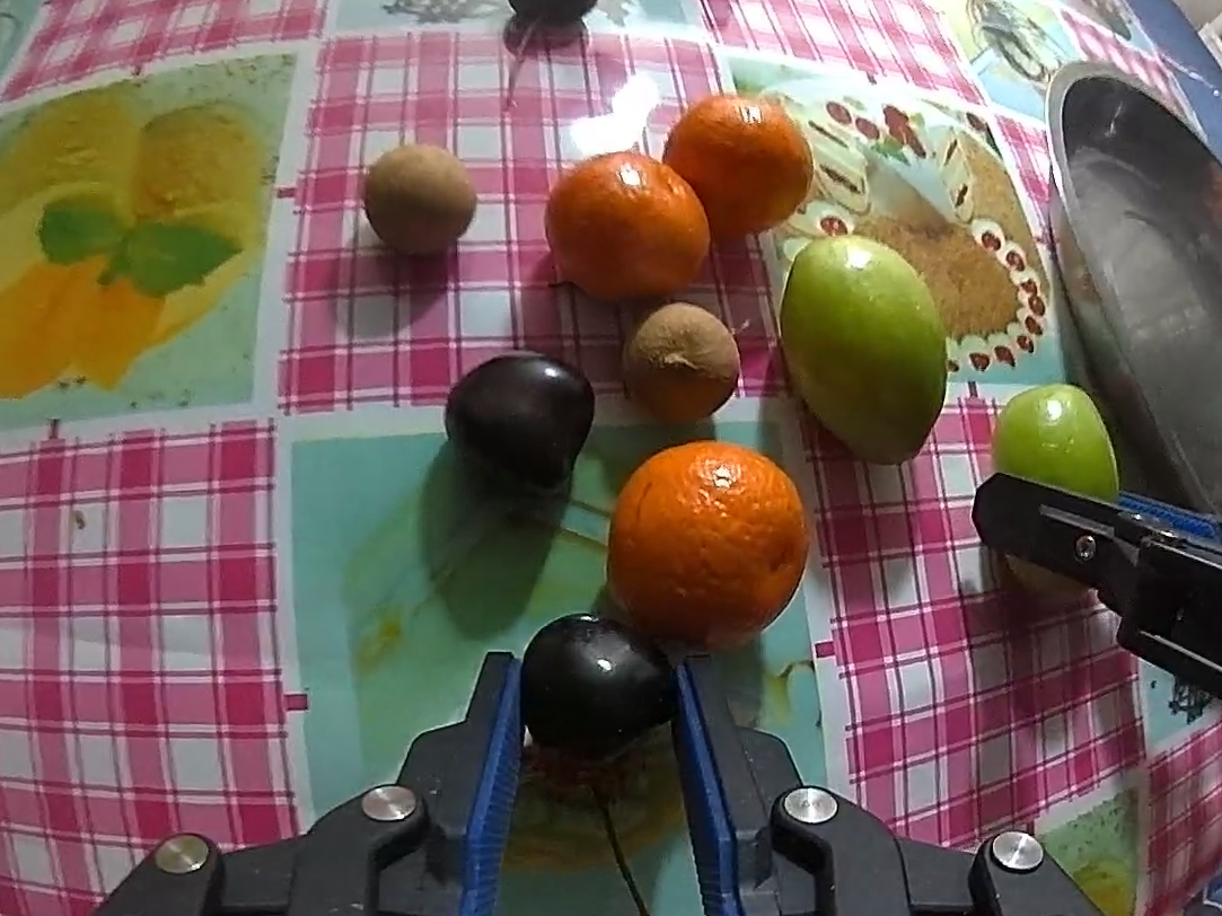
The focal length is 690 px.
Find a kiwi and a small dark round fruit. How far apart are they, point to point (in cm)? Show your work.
Kiwi: pixel (680, 361), depth ~ 13.5 cm
Small dark round fruit: pixel (599, 686), depth ~ 11.0 cm
Difference across the image ~ 6.0 cm
Depth difference = 13.5 - 11.0 = 2.5 cm
Straight-line distance = sqrt(difference across the image**2 + depth difference**2) = sqrt(6.0**2 + 2.5**2) = 6.5 cm
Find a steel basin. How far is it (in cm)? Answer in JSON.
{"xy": [1139, 213], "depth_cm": 21.9}
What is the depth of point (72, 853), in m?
0.107
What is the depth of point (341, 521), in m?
0.137
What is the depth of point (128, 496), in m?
0.129
